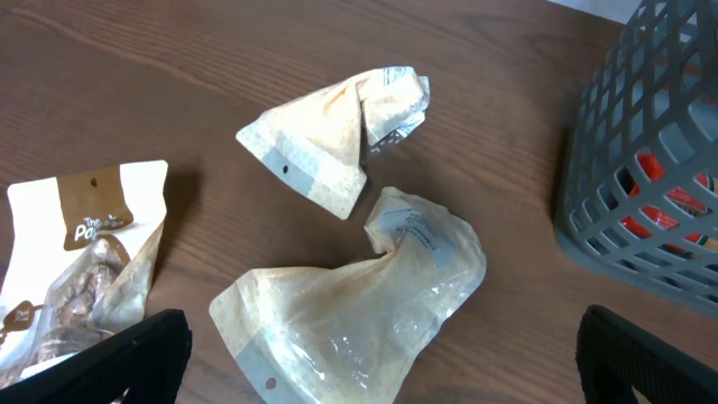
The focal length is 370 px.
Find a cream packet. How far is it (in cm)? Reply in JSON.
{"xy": [328, 331], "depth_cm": 26.0}
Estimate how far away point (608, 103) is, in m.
0.301
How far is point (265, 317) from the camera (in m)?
0.268
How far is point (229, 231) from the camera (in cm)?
32.9
